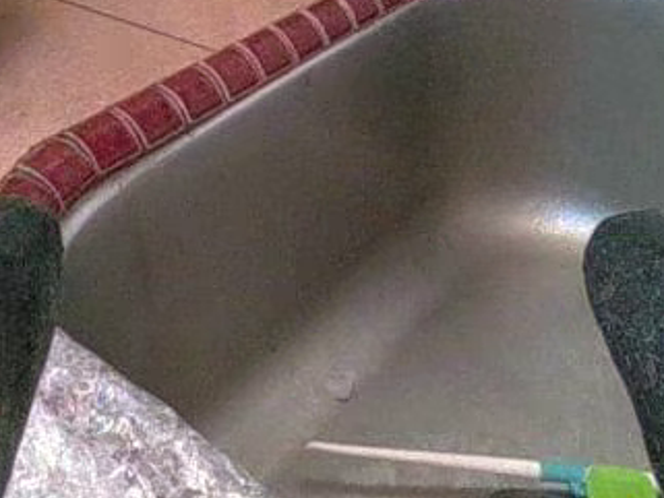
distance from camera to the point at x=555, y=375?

around 385 millimeters

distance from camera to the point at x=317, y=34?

around 322 millimeters

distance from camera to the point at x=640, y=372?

around 95 millimeters

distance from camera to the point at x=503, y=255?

around 435 millimeters

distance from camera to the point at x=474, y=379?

around 384 millimeters

